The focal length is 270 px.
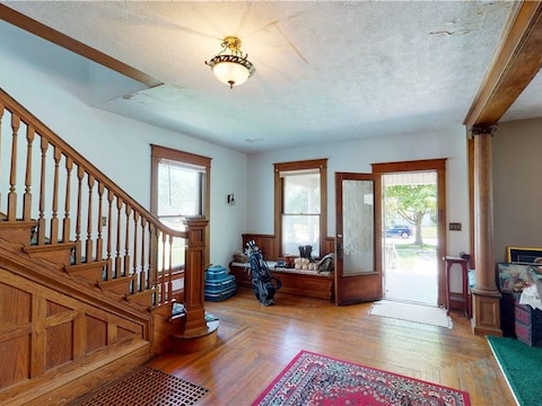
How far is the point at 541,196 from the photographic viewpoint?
335 centimetres

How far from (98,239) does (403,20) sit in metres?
2.86

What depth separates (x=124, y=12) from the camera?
1.81 m

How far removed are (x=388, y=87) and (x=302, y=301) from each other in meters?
3.31

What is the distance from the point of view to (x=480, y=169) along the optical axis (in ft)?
10.00

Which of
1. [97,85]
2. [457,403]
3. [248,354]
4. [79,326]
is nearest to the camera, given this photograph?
[457,403]

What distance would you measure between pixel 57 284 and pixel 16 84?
2.16 meters

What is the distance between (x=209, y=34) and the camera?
197 cm

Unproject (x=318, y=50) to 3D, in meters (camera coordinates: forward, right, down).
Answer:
(2.07, 0.38, -1.18)

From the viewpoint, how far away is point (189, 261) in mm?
3034

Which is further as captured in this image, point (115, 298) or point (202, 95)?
point (202, 95)

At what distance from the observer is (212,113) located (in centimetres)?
357

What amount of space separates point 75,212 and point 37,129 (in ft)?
5.37

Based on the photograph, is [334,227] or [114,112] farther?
[334,227]

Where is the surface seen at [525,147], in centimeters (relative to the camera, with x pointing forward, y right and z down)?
(344, 351, -77)

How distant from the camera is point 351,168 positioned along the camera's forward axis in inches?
185

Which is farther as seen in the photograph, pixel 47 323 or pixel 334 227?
pixel 334 227

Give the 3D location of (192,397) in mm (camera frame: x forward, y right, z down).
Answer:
(2162, -587, 1493)

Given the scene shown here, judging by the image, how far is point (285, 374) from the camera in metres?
2.38

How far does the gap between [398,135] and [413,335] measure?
2987 mm

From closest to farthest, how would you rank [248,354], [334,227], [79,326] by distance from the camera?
[79,326] < [248,354] < [334,227]

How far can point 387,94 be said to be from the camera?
2.81 metres

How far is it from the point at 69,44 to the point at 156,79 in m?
0.65
